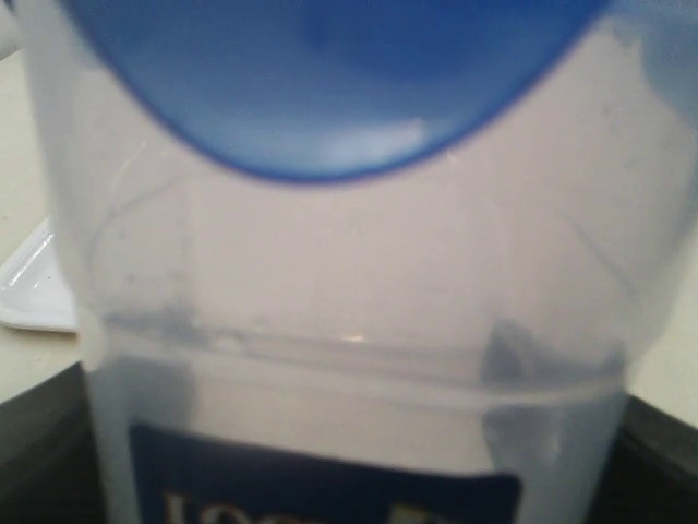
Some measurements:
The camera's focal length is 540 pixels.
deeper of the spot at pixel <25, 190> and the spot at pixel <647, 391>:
The spot at pixel <25, 190>.
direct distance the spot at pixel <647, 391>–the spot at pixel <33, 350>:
27cm.
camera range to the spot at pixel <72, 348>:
25cm.
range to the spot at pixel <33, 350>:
25cm.
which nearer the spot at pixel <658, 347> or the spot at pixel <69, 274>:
The spot at pixel <658, 347>.
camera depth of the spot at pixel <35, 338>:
26cm.
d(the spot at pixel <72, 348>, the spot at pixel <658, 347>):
26cm.
